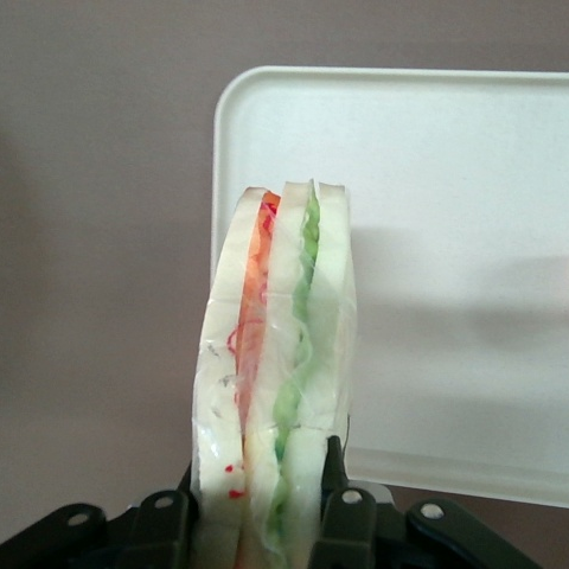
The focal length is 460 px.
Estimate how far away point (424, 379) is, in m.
0.30
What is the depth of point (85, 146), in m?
0.31
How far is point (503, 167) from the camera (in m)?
0.28
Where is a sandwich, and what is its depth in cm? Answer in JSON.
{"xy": [279, 328], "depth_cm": 15.3}
